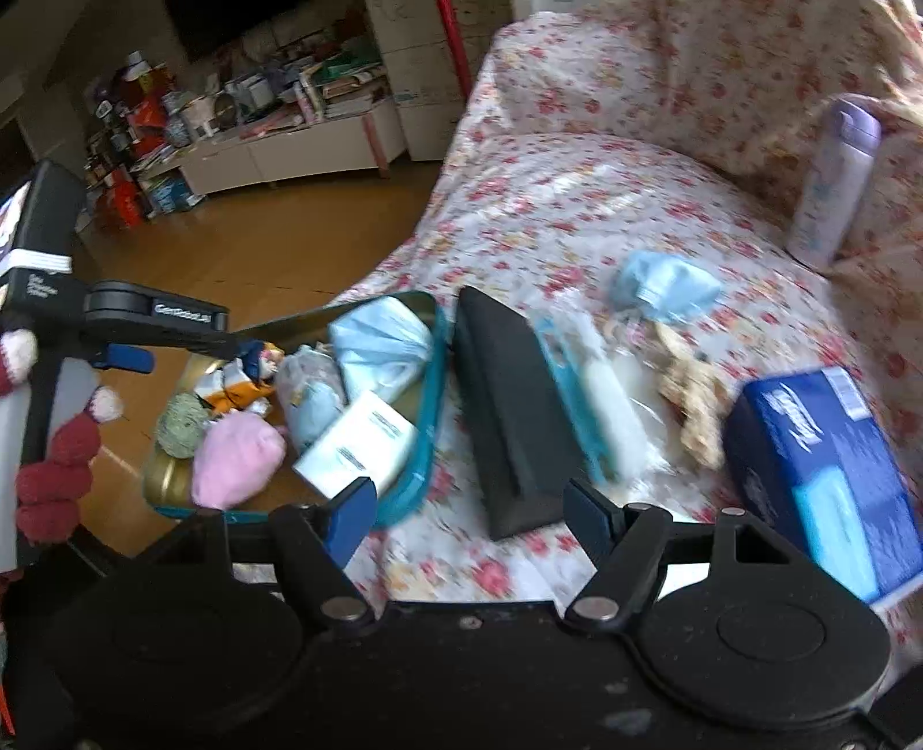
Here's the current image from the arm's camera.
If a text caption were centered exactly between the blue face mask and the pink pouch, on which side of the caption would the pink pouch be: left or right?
left
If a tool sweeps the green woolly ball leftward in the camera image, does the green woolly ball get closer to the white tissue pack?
no
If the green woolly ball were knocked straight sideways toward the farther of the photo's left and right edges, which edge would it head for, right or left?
right
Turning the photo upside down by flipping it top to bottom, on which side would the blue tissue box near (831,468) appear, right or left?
right
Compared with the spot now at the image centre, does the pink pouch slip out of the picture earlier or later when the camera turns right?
earlier
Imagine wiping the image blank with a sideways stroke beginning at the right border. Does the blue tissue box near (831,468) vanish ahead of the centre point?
yes
